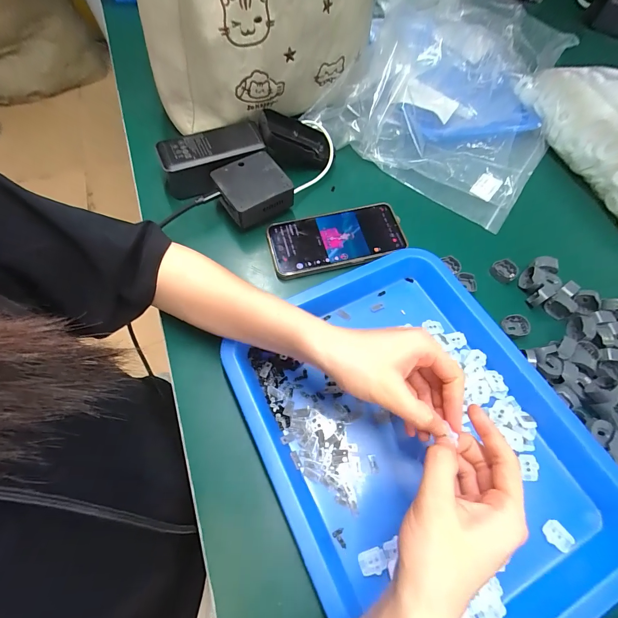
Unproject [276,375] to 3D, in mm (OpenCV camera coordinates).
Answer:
(-33, 67, 329)

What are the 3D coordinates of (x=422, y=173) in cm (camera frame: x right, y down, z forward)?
(16.2, -19.2, 46.3)

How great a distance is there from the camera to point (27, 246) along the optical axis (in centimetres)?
20.6

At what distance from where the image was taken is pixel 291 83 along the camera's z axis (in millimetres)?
430

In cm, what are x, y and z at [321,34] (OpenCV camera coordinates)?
(1.5, -32.7, 38.9)

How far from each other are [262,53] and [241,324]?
1.080 ft

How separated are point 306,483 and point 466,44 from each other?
2.268ft

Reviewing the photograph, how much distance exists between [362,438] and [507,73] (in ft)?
2.054

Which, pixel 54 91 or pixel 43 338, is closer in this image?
pixel 43 338

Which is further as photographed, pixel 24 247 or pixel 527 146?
pixel 527 146

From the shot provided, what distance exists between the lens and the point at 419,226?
1.739 feet

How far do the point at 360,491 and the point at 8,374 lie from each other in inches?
10.45

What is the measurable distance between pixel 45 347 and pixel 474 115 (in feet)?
2.027

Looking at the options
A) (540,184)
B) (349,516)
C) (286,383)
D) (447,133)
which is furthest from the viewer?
(540,184)

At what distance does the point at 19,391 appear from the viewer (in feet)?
0.506

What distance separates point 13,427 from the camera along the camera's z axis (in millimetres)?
148

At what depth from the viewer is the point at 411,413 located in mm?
230

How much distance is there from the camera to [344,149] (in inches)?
18.74

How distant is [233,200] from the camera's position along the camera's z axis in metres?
0.371

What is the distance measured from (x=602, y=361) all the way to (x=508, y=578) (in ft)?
0.789

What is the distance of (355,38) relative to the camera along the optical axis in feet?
1.328

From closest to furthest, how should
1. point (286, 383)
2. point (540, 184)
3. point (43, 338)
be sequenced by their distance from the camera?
point (43, 338) → point (286, 383) → point (540, 184)

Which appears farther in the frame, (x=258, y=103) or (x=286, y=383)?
(x=258, y=103)
